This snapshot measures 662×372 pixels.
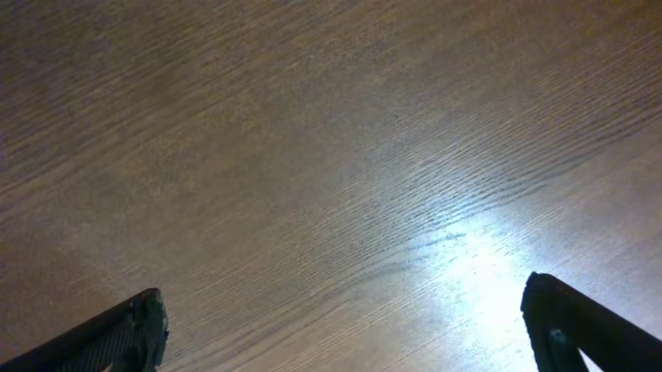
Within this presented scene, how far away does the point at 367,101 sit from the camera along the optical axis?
0.223 metres

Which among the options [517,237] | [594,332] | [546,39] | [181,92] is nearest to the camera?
[594,332]

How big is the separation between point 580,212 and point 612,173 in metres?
0.041

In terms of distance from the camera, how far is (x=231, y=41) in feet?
0.655

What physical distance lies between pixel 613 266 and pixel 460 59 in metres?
0.239

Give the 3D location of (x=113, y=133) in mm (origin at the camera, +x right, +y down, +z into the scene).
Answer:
(-128, -30, 198)

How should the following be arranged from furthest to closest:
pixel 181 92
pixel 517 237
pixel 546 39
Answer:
pixel 517 237 > pixel 546 39 > pixel 181 92

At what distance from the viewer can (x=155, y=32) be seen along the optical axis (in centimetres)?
19.1

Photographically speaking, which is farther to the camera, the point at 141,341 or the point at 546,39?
the point at 546,39

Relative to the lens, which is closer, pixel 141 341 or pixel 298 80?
pixel 141 341

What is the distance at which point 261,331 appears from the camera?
9.67 inches

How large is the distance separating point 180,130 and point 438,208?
0.608ft

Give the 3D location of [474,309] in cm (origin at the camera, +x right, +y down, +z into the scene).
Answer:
(12.2, 10.4, 27.8)

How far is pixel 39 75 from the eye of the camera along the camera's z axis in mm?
185

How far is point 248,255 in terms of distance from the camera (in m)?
0.231

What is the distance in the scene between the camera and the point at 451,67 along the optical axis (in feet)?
0.751

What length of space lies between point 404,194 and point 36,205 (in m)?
0.234

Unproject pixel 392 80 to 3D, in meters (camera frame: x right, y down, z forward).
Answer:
(0.043, -0.070, 0.223)

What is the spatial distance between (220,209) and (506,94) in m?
0.216

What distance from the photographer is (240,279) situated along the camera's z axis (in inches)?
9.20

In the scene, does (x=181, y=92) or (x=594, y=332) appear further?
(x=181, y=92)

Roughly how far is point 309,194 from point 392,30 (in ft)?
0.394

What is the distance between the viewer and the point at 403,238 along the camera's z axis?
0.822ft
